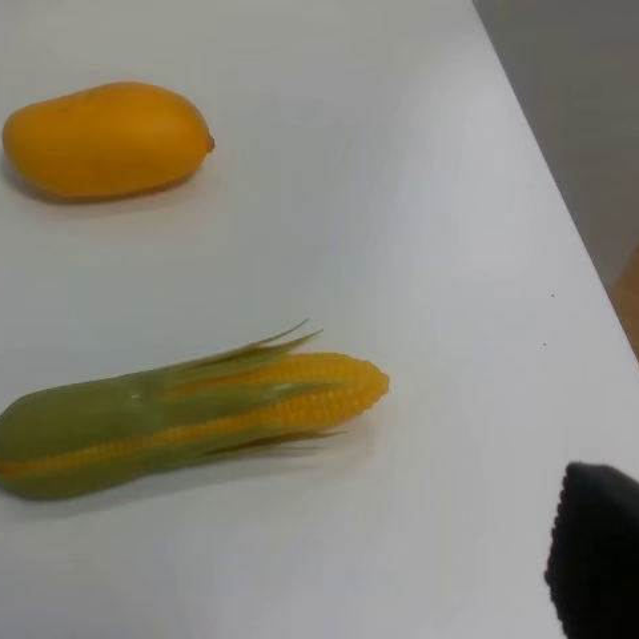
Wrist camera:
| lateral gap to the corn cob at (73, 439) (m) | 0.076 left |
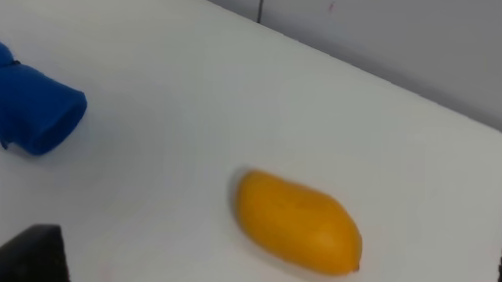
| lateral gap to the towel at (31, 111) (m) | 0.209 left |
